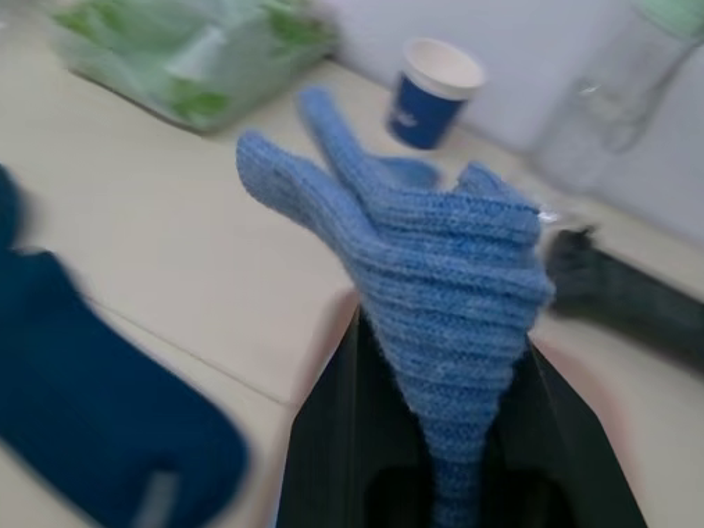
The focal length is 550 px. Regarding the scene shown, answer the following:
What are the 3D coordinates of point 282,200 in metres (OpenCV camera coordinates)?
(-0.012, -0.011, 0.094)

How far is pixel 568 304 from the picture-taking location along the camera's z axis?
43.8 centimetres

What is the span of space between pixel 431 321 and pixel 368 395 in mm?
11

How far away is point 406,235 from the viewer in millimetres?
70

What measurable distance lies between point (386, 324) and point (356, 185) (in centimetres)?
2.3

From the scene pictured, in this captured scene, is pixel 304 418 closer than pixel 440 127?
Yes

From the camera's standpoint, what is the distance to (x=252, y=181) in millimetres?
101

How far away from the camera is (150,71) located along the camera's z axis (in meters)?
0.435

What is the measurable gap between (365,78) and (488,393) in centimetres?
60.1

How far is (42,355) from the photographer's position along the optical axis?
29.1cm

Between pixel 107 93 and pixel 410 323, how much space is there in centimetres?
47.1

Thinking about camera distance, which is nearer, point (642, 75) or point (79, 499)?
point (79, 499)

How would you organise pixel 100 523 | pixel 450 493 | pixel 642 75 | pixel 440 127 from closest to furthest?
pixel 450 493
pixel 100 523
pixel 642 75
pixel 440 127

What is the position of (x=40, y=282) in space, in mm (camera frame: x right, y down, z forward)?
(-176, 11, 313)

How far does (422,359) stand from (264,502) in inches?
9.95

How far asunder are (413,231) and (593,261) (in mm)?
436

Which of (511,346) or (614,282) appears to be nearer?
(511,346)

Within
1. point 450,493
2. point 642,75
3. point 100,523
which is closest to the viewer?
point 450,493

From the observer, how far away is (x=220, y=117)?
446 mm

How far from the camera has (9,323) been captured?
0.295 meters

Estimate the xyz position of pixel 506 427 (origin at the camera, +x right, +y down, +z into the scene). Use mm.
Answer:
(17, 19, 61)

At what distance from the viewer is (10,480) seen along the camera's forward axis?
0.262 metres

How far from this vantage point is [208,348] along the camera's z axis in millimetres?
329
